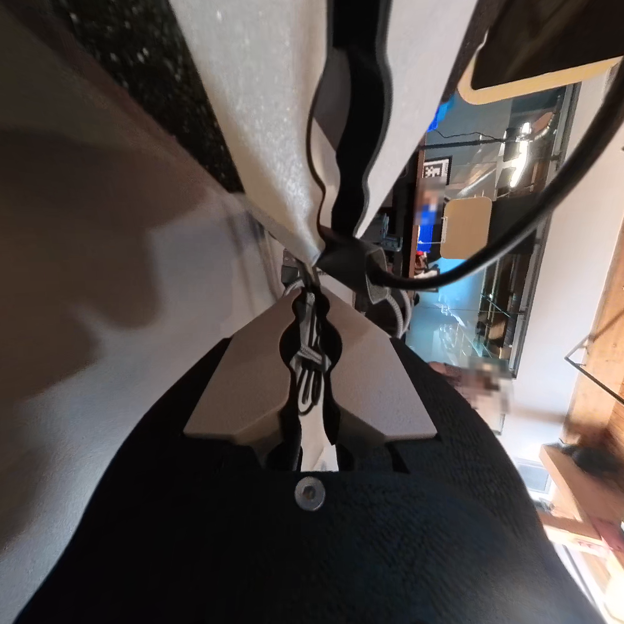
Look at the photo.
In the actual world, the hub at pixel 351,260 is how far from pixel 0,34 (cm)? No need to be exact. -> Best guess: 10 centimeters.
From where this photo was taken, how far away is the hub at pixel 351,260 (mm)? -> Close to 91 millimeters.
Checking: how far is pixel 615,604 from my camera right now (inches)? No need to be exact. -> Maybe 107 inches.
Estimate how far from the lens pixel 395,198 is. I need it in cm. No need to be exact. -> That's 163 centimeters.
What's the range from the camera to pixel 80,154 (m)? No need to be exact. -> 0.08 meters or so.
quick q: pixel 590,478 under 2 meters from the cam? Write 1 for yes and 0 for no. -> 0
